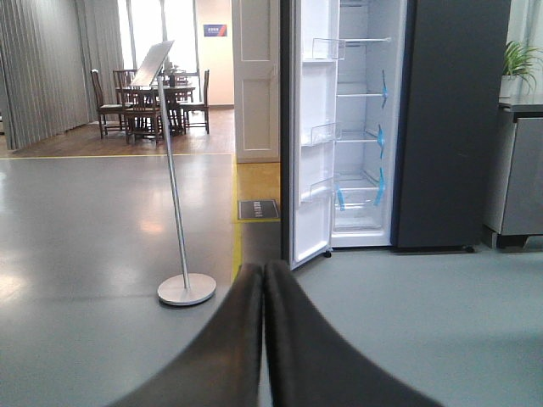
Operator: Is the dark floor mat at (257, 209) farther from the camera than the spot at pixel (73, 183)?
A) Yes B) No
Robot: B
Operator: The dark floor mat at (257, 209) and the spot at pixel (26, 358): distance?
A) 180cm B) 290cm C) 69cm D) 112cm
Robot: A
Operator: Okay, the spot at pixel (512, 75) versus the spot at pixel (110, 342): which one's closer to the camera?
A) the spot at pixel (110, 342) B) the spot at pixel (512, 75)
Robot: A
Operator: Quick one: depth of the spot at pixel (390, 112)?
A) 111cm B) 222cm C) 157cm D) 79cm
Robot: B
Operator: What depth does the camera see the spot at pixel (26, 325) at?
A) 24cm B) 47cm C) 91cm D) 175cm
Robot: D
